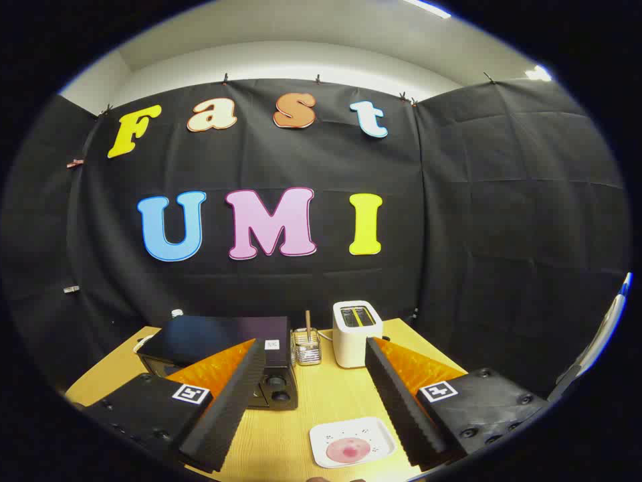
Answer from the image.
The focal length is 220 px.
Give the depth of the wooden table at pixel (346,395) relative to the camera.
40.8 cm

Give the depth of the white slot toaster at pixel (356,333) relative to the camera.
50.5 cm

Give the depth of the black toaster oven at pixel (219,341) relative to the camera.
38.7 cm

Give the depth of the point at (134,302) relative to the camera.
70.8 cm

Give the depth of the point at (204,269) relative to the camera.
82.6 cm

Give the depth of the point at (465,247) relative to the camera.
88.4 cm

